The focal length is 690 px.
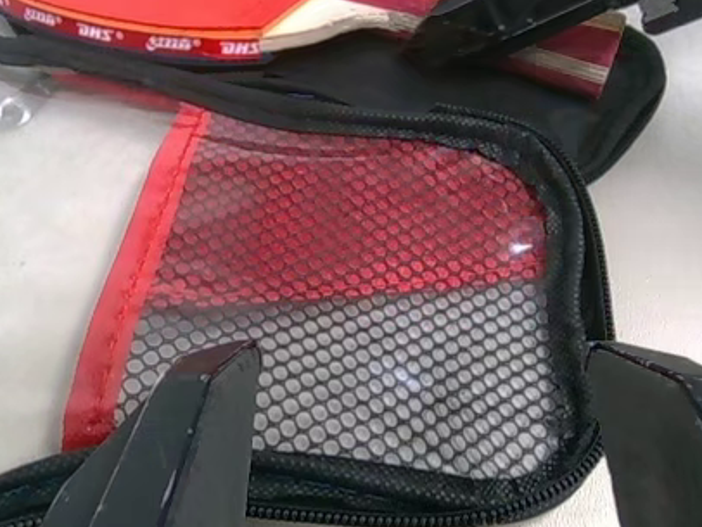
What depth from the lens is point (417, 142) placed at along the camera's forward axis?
194 mm

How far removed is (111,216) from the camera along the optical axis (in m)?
0.197

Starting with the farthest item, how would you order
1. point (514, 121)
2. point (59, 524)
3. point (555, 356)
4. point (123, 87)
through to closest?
point (123, 87), point (514, 121), point (555, 356), point (59, 524)

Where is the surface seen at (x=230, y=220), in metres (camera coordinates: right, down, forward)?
(-0.031, -0.011, 0.176)

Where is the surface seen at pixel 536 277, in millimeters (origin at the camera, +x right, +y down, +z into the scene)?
(45, 4, 166)

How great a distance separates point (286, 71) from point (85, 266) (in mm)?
95

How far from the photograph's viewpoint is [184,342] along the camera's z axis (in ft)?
0.493

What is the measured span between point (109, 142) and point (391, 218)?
0.099 meters

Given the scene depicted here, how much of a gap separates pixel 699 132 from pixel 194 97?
0.165 metres

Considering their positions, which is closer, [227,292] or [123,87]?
[227,292]

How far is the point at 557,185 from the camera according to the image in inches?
6.95

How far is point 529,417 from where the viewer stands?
14.3cm

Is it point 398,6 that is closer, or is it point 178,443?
point 178,443

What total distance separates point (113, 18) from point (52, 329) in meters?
0.115

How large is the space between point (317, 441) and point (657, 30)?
156mm

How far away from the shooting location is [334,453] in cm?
13.4

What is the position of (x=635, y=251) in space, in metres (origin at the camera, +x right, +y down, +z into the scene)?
(0.080, -0.003, 0.191)

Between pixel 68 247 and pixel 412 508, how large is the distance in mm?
119

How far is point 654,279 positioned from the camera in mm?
184

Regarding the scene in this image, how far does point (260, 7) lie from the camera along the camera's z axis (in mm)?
240

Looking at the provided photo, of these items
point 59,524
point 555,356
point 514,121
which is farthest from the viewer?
point 514,121

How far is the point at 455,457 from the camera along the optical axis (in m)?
0.136
